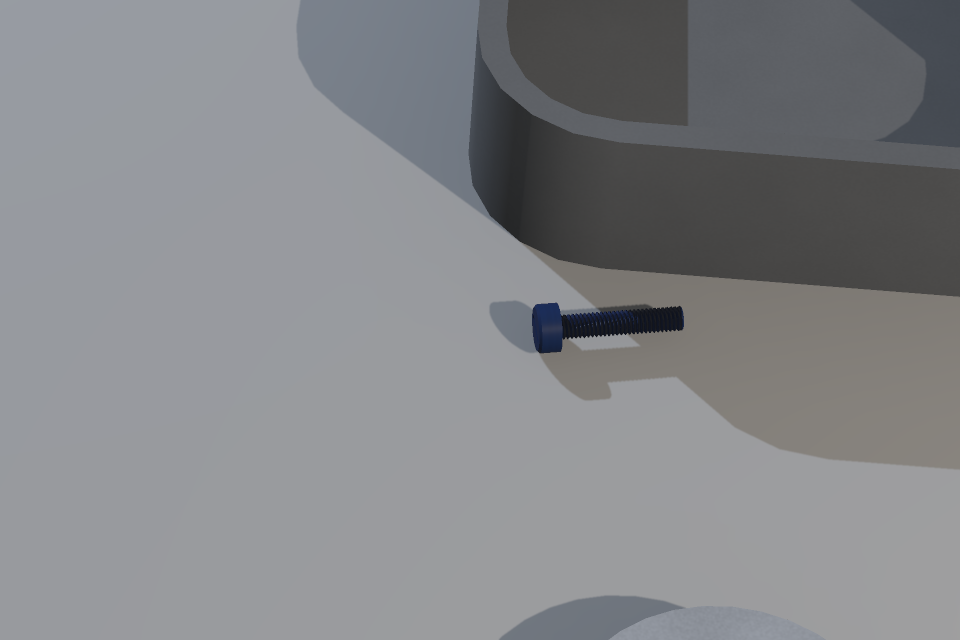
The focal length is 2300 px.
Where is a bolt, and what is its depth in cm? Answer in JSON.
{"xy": [598, 324], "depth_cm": 52.8}
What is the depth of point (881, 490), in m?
0.512
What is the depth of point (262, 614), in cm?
48.3
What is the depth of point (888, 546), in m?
0.503
